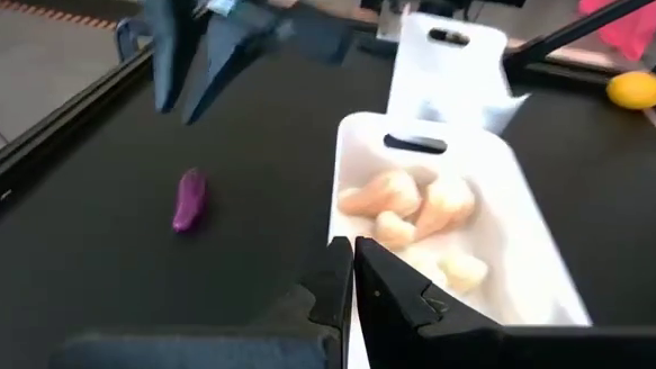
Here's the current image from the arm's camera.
sensor-to-pixel (5, 74) distance: 178.9 centimeters
sensor-to-purple vegetable near (190, 199) distance: 30.2 centimeters
pixel (355, 221) vs pixel (476, 296) closest: pixel (476, 296)
